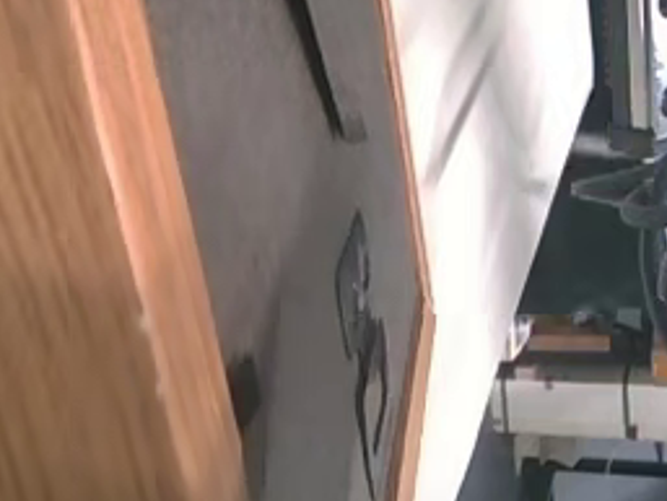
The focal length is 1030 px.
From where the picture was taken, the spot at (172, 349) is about 56 mm away.
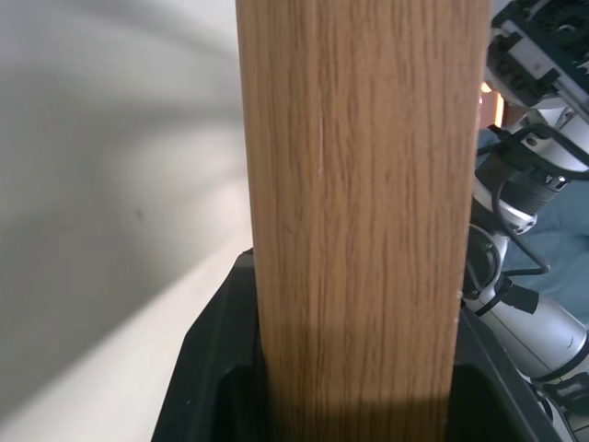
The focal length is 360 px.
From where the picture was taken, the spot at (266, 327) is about 60 mm away.
